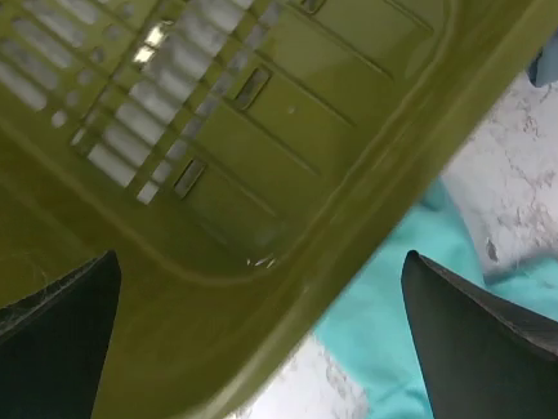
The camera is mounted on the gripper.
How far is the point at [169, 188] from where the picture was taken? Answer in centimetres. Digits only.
30.5
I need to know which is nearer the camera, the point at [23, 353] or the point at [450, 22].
point at [23, 353]
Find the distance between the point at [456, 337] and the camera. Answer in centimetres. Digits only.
11.1
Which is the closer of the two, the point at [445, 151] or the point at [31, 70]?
point at [445, 151]
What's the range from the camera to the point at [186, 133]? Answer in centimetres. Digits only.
30.1
